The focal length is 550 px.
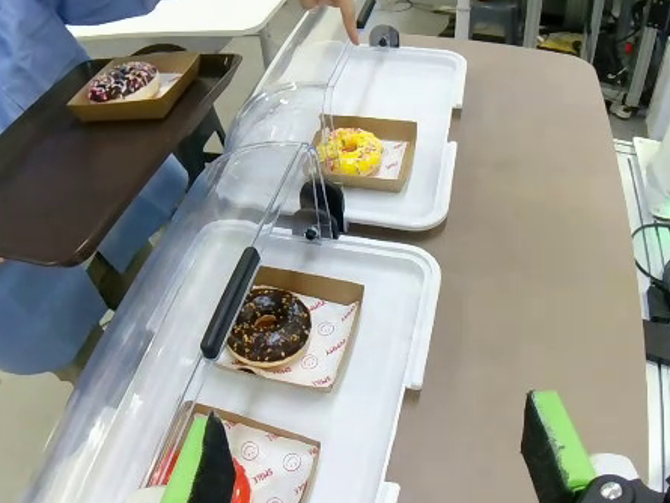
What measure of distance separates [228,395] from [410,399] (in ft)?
0.606

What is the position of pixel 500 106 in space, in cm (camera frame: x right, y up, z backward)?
(27.8, 24.3, -86.5)

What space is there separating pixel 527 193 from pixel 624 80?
226.8 cm

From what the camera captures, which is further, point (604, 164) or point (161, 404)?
point (604, 164)

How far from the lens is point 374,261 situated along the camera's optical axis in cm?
63.6

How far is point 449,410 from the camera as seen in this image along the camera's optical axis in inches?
20.63

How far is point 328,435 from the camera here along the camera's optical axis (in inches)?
19.85

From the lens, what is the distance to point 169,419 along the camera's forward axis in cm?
50.8

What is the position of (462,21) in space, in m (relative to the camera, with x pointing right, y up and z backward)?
(0.518, 0.927, -2.034)

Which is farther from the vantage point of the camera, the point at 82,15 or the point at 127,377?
the point at 82,15

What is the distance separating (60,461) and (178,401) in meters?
0.138

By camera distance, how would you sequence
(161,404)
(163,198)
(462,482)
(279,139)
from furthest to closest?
(163,198), (279,139), (161,404), (462,482)

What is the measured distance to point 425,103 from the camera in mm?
861

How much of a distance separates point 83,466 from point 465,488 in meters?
0.371

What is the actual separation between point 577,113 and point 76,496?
90.6 cm

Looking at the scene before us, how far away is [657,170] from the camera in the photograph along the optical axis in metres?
0.913

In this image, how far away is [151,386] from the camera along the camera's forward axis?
0.535 m

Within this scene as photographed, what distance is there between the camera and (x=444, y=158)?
2.424 feet

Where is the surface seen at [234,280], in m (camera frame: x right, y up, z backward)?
(-0.074, -0.021, -0.395)

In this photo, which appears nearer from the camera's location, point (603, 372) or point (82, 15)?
point (603, 372)

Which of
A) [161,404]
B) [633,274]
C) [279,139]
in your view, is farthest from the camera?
[633,274]

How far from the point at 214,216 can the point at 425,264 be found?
10.80 inches

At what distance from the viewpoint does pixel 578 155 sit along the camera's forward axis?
2.546 ft
